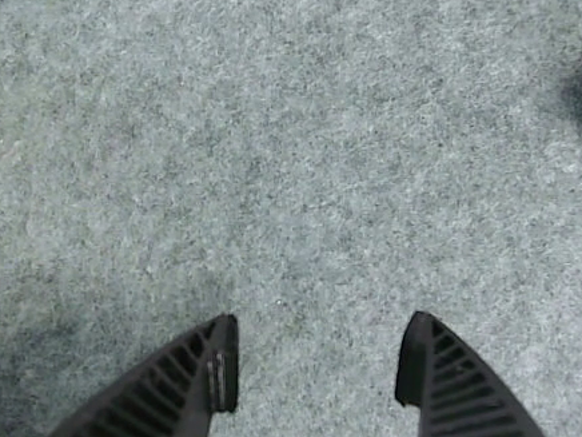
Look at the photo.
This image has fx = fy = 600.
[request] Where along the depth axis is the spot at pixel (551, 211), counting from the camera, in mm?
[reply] approximately 208 mm
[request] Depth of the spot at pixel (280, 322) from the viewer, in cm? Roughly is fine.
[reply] approximately 20 cm
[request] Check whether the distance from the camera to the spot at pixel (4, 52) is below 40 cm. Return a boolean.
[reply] true
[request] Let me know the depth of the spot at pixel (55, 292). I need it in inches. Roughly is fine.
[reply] approximately 8 in
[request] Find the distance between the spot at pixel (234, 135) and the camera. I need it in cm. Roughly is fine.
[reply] approximately 22 cm
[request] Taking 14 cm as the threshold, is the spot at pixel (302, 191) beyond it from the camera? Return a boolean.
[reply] true
